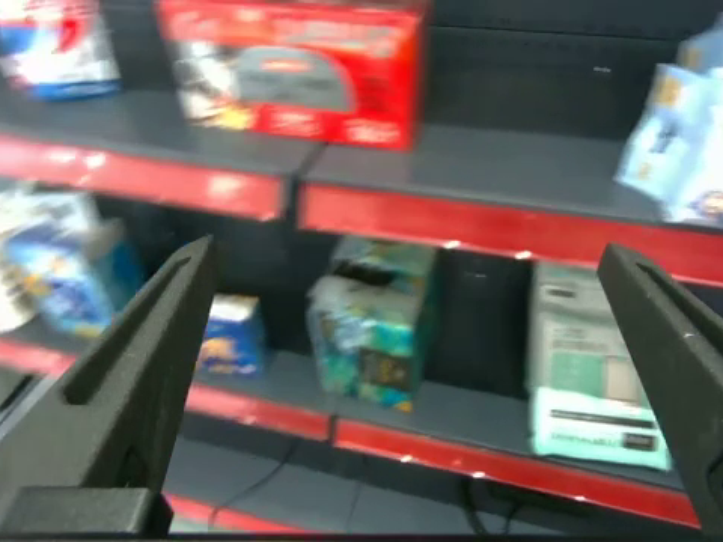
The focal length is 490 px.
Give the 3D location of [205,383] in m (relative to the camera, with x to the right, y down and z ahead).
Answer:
(-0.231, 0.167, 0.729)

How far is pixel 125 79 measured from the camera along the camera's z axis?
1.996 ft

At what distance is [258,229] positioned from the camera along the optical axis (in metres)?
0.87

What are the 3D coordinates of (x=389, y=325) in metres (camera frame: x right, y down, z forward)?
(0.032, 0.067, 0.591)

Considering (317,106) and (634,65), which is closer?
(317,106)

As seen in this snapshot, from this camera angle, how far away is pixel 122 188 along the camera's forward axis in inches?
19.40

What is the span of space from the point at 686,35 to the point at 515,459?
54.7 cm

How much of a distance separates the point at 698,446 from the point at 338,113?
17.10 inches

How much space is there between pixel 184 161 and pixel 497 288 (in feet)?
1.83

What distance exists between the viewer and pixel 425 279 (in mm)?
635

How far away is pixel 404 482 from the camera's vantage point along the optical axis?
0.95 metres

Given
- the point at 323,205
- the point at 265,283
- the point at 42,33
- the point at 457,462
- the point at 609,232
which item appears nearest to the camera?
the point at 609,232

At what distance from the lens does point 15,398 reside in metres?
1.19

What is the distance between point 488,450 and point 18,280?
29.24 inches

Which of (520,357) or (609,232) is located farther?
(520,357)

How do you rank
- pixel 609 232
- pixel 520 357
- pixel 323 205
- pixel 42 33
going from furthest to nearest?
pixel 520 357 > pixel 42 33 > pixel 323 205 > pixel 609 232

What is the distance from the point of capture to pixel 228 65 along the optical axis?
1.545 feet

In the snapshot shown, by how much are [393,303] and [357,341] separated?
0.07 metres

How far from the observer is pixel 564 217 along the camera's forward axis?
0.40 metres

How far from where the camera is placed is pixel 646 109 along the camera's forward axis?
0.53m

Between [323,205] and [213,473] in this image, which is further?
[213,473]

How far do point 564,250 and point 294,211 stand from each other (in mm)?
239

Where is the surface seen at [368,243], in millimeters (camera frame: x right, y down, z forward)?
(7, -37, 675)
